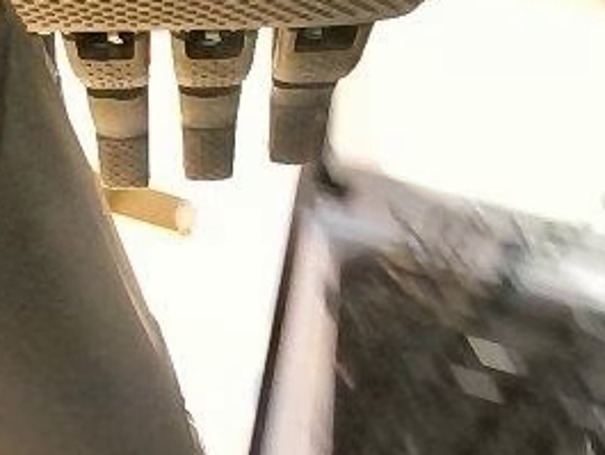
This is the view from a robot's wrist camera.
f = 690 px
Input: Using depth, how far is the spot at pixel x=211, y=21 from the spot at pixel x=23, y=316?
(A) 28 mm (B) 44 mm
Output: (B) 44 mm
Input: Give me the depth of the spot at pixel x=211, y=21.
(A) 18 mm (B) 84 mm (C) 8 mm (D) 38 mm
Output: (B) 84 mm
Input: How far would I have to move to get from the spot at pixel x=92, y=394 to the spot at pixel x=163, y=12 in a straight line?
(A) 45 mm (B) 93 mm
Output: (A) 45 mm
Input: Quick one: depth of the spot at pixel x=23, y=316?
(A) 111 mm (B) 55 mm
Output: (B) 55 mm
